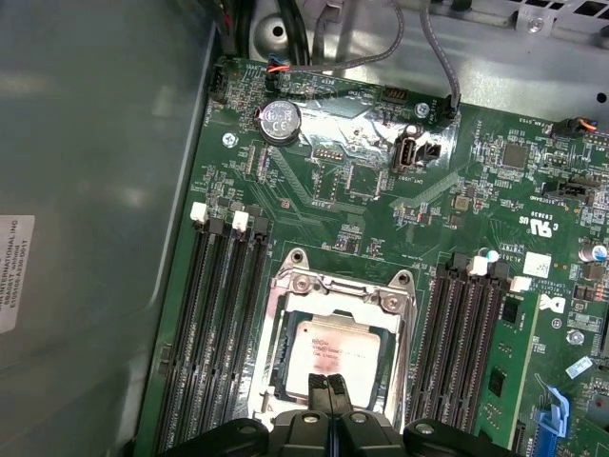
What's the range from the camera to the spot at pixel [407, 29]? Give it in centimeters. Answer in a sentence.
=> Judging by eye, the spot at pixel [407, 29] is 20.9 cm from the camera.
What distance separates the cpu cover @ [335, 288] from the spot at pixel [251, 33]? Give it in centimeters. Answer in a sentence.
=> Between the cpu cover @ [335, 288] and the spot at pixel [251, 33], the distance is 15.0 cm.
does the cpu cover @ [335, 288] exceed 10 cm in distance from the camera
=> Yes.
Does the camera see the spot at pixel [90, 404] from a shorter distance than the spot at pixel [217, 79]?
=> Yes.
